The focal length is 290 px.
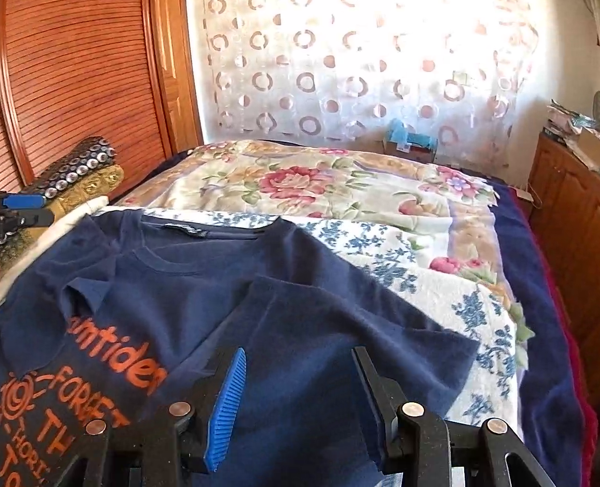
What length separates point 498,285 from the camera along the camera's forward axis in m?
0.573

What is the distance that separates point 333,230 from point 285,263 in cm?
27.9

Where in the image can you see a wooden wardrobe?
[61, 76]

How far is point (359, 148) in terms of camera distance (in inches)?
73.75

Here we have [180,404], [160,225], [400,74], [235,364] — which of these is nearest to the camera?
[180,404]

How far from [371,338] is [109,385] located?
18.0 centimetres

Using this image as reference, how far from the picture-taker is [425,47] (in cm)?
133.1

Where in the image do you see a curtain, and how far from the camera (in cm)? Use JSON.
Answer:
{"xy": [369, 52], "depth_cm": 147.7}

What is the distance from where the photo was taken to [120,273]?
0.810 feet

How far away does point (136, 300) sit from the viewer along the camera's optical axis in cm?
22.0

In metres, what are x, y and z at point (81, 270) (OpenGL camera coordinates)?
(-0.236, -0.021, -0.251)

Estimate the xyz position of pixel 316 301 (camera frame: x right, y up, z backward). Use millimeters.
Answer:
(12, -41, -201)

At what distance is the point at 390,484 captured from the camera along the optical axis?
4.20 inches

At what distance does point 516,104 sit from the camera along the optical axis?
1271 millimetres

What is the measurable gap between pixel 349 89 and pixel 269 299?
1.806m

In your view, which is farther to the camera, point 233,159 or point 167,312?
point 233,159

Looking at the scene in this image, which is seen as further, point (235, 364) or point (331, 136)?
point (331, 136)

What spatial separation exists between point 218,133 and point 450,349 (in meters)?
2.288

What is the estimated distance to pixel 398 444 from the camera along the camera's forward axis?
2.44 inches
